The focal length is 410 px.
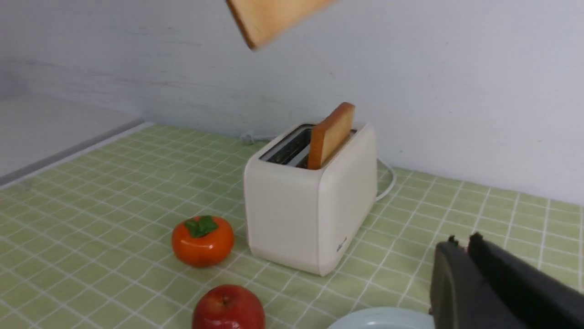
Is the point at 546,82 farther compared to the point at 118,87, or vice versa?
the point at 118,87

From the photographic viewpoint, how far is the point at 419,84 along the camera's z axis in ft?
2.521

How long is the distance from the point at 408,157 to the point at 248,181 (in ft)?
1.399

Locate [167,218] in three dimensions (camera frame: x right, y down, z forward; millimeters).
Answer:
(-240, 83, 747)

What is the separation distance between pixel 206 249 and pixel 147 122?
782 millimetres

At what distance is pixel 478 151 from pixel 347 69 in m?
0.295

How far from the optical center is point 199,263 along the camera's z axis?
0.594m

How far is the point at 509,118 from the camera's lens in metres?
0.717

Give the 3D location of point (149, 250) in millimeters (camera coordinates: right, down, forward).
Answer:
(-241, 125, 663)

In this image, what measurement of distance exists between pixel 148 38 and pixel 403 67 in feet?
2.265

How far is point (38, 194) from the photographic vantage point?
0.863 meters

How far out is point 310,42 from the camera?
84.5 centimetres

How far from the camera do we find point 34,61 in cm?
143.5

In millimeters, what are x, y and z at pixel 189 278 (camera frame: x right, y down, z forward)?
(-160, 153, 597)

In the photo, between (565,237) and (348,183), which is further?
(565,237)

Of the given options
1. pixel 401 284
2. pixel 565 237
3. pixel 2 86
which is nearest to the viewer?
pixel 401 284

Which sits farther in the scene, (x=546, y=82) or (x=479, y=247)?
(x=546, y=82)

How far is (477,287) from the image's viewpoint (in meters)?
0.087

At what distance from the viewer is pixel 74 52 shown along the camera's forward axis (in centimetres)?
129.5

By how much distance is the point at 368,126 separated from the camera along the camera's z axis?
633 mm

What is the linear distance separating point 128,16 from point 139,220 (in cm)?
63.2

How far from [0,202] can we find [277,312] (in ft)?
2.193

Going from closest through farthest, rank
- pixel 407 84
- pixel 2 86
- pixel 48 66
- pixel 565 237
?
pixel 565 237, pixel 407 84, pixel 48 66, pixel 2 86
